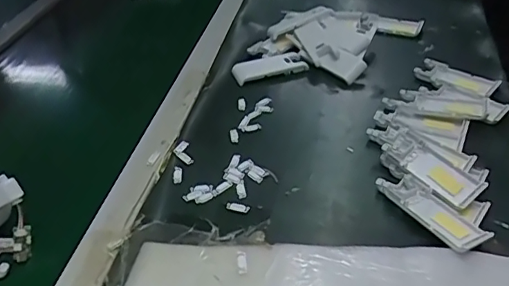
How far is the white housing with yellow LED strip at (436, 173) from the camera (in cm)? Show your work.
Opposite edges: (387, 142), (473, 201)
Real span ≈ 11.0 cm
Span in pixels = √((473 - 387)² + (201 - 142)²) = 104 px
Focal length ≈ 500 px
Distance = focal length × real span / span in pixels = 500 × 11.0 / 104 = 52.9 cm
